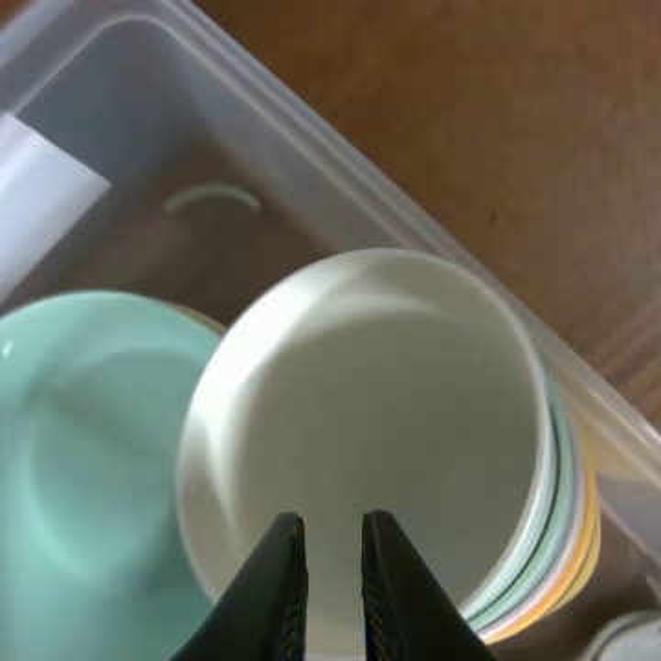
* **fingertip distance (the container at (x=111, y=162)):** 7 inches
